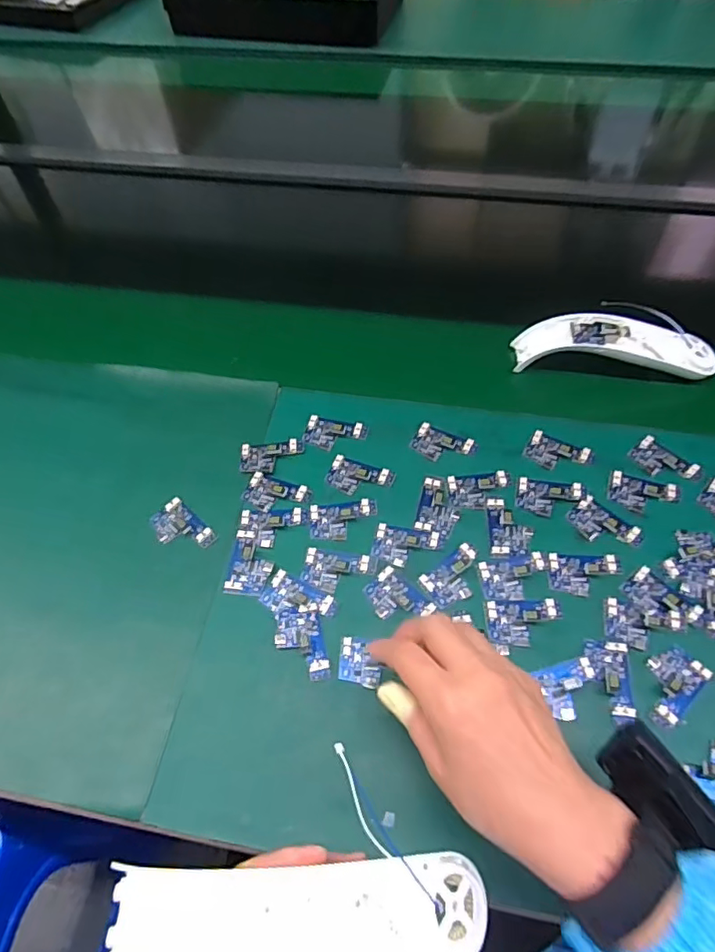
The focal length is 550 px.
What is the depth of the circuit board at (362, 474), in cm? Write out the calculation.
Edges: (330, 466), (391, 484)
True size ≈ 5.8 cm
Size in pixels = √((391 − 330)² + (484 − 466)²) = 64 px
Depth = focal length × true size / size in pixels = 550 × 5.8 / 64 = 49.8 cm
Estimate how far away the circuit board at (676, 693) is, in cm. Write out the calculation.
Edges: (674, 648), (674, 727)
True size ≈ 5.7 cm
Size in pixels = 727 − 648 = 79 px
Depth = focal length × true size / size in pixels = 550 × 5.7 / 79 = 39.7 cm
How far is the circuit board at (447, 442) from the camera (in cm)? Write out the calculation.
Edges: (416, 430), (474, 452)
True size ≈ 5.8 cm
Size in pixels = √((474 − 416)² + (452 − 430)²) = 62 px
Depth = focal length × true size / size in pixels = 550 × 5.8 / 62 = 51.5 cm
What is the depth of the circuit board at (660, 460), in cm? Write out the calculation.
Edges: (636, 443), (695, 479)
True size ≈ 6.2 cm
Size in pixels = √((695 − 636)² + (479 − 443)²) = 69 px
Depth = focal length × true size / size in pixels = 550 × 6.2 / 69 = 49.4 cm
